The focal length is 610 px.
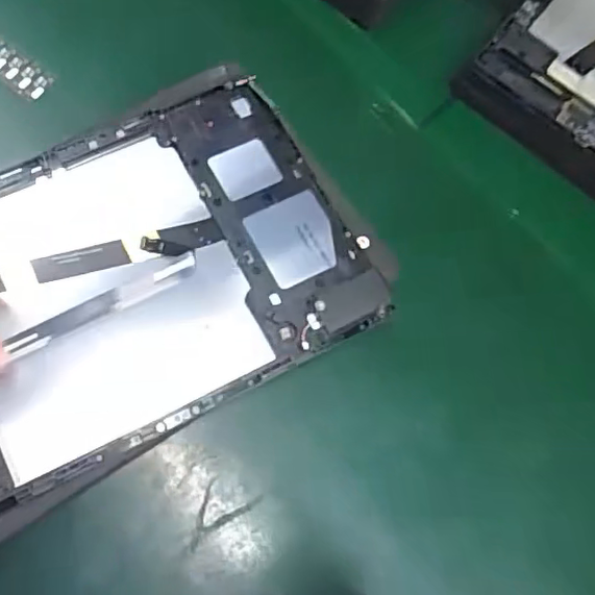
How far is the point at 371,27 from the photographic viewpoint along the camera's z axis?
0.396 m

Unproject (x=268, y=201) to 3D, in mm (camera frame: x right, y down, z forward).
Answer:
(-18, -50, 316)

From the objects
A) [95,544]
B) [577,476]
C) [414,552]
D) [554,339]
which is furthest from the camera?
[554,339]

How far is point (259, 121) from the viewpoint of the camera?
327mm

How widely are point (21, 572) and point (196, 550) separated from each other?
0.081 meters

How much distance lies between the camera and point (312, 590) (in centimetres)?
28.7

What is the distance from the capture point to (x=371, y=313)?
31.1cm

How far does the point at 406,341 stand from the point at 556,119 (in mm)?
158

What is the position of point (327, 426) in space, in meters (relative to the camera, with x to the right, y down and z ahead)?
(0.010, 0.062, 0.314)

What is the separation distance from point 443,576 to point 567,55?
0.984 ft

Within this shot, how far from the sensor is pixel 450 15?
16.13 inches

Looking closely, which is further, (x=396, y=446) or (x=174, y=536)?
(x=396, y=446)

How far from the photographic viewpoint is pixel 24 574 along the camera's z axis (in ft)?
0.869

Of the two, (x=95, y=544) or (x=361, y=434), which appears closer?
(x=95, y=544)

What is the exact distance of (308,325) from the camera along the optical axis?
298mm

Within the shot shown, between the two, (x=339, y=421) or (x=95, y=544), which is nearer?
(x=95, y=544)

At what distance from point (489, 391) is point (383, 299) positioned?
79 millimetres

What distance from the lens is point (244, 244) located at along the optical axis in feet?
0.996

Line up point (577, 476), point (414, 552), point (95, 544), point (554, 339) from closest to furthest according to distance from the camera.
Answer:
point (95, 544), point (414, 552), point (577, 476), point (554, 339)

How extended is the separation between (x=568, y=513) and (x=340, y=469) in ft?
0.336

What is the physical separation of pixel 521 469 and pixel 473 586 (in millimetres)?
61

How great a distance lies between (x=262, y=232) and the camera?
1.019ft

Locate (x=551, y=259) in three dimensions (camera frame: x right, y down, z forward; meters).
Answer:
(0.136, -0.023, 0.396)
